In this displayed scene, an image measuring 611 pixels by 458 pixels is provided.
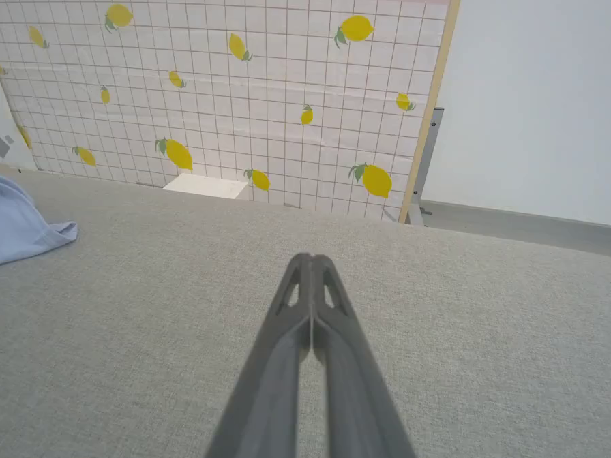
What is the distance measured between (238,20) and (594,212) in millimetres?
1092

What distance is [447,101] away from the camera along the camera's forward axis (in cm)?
89.5

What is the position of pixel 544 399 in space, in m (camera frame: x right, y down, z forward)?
(0.167, 0.119, 0.232)

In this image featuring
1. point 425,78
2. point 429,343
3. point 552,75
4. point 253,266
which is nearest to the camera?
point 429,343

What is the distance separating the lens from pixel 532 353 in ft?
0.870

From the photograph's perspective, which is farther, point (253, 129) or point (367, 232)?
point (253, 129)

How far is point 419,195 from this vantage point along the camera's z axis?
1.028 metres

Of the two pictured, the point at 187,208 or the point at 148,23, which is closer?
the point at 187,208

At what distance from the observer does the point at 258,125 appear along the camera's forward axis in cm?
84.5

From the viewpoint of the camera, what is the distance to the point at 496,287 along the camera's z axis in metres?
0.329

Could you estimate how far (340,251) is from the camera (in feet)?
1.162

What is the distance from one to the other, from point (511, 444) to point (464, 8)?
899 millimetres

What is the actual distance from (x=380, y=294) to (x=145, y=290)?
0.206 meters

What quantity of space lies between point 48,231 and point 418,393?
362 mm

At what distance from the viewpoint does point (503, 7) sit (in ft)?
2.514

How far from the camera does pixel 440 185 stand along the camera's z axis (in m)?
1.019

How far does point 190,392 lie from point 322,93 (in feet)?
2.317

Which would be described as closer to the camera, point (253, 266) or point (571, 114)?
point (253, 266)

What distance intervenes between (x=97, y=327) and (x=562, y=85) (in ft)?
3.502

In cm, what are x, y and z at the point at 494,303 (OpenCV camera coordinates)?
(17.3, 6.9, 30.9)

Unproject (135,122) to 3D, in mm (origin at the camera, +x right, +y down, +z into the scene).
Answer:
(-469, -294, 913)

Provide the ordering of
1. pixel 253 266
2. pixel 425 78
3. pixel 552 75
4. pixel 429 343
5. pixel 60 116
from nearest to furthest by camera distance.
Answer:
pixel 429 343, pixel 253 266, pixel 425 78, pixel 552 75, pixel 60 116

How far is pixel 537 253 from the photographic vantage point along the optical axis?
391 mm
